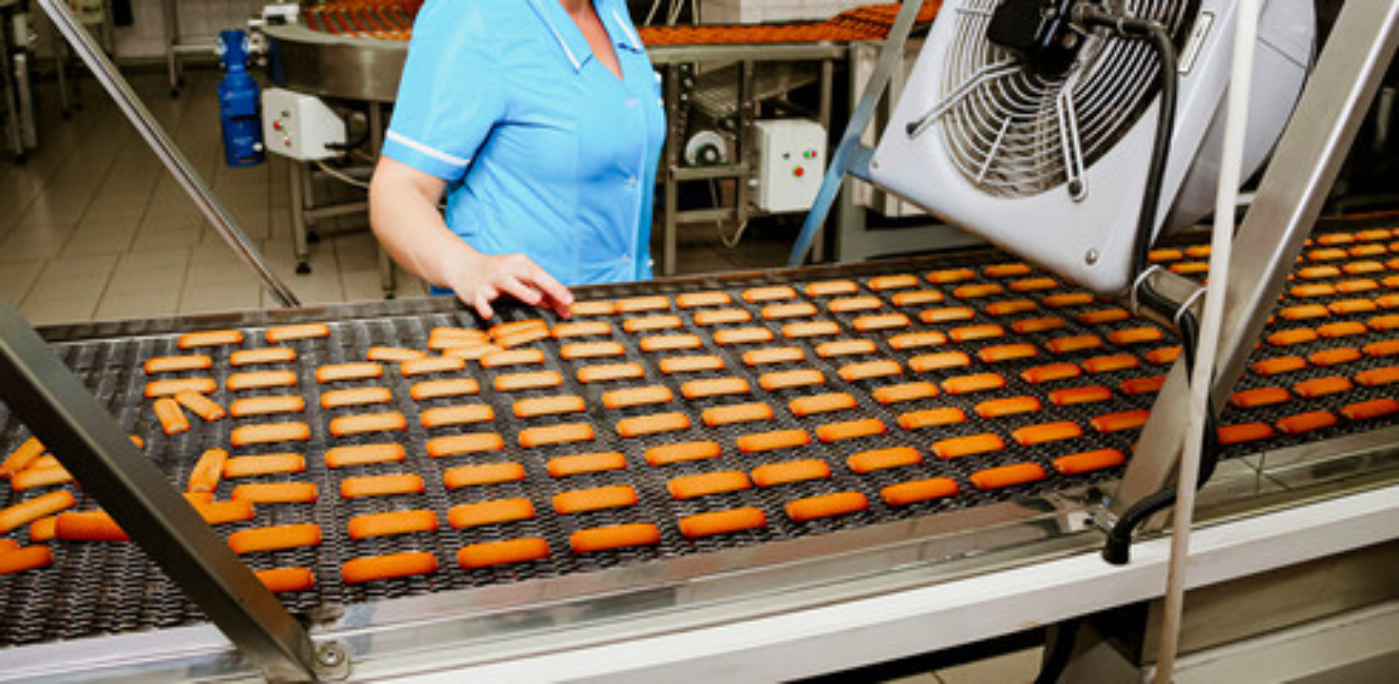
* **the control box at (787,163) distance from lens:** 15.1 feet
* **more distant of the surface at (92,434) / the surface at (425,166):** The surface at (425,166)
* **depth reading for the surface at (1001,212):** 7.3 feet
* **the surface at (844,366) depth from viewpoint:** 7.6 feet
